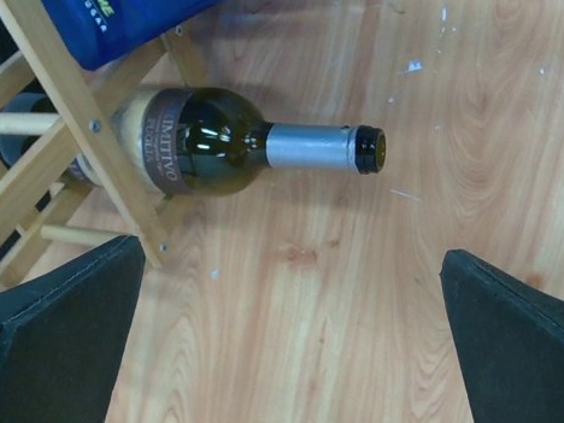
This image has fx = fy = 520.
In this wrist-camera shot, is the dark green wine bottle at column 225, row 141 to the right or the left of the rack at column 33, row 53?
Right.

Toward the dark green wine bottle at column 225, row 141, does the rack at column 33, row 53 need to move up or down in the image?
Down.

